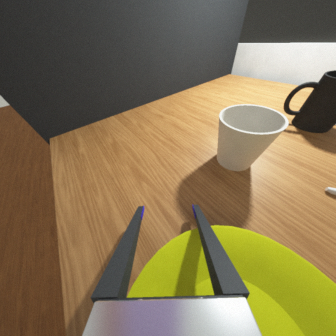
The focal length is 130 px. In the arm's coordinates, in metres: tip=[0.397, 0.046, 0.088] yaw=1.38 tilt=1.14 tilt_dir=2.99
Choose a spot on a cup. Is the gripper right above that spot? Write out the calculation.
Cup: at (246, 143)
Spot straight below the gripper: (169, 212)
Offset right in the image ~ 0.110 m
Offset up in the image ~ 0.060 m
Image right, in the arm's axes = (cos(yaw), sin(yaw)) = (cos(1.38), sin(1.38)) = (0.190, 0.982)
Image up, in the arm's axes = (-sin(yaw), cos(yaw)) = (-0.982, 0.190)
Move = offset right * image right + offset up * image up = 0.110 * (0.190, 0.982) + 0.060 * (-0.982, 0.190) = (-0.038, 0.119) m
Goal = tip + move = (0.397, 0.046) + (-0.038, 0.119) = (0.359, 0.165) m
Distance to move = sqrt((-0.038)**2 + 0.119**2) = 0.125 m
Lined up (within 0.02 m)? 0.125 >= 0.02, so no
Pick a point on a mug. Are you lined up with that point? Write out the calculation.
Mug: at (315, 105)
Spot straight below the gripper: (169, 212)
Offset right in the image ~ 0.300 m
Offset up in the image ~ 0.179 m
Image right, in the arm's axes = (cos(yaw), sin(yaw)) = (cos(1.38), sin(1.38)) = (0.190, 0.982)
Image up, in the arm's axes = (-sin(yaw), cos(yaw)) = (-0.982, 0.190)
Move = offset right * image right + offset up * image up = 0.300 * (0.190, 0.982) + 0.179 * (-0.982, 0.190) = (-0.119, 0.329) m
Goal = tip + move = (0.397, 0.046) + (-0.119, 0.329) = (0.278, 0.375) m
Distance to move = sqrt((-0.119)**2 + 0.329**2) = 0.350 m
Lined up (within 0.02 m)? 0.350 >= 0.02, so no
